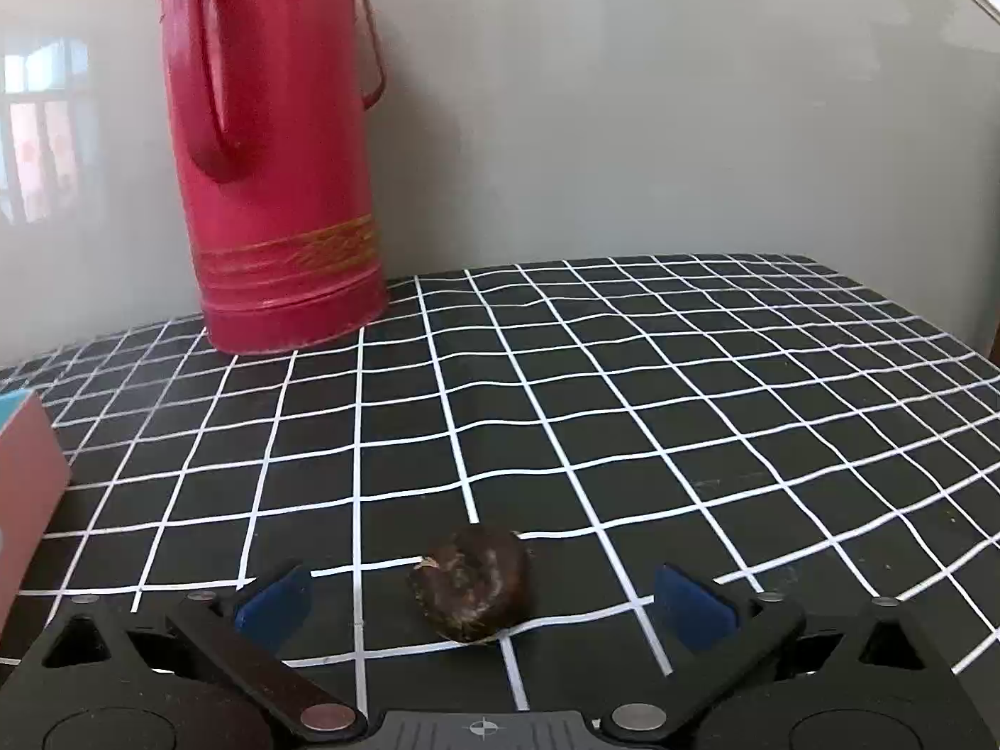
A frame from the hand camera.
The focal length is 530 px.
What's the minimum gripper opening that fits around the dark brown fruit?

~36 millimetres

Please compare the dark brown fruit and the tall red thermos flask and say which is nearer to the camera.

The dark brown fruit

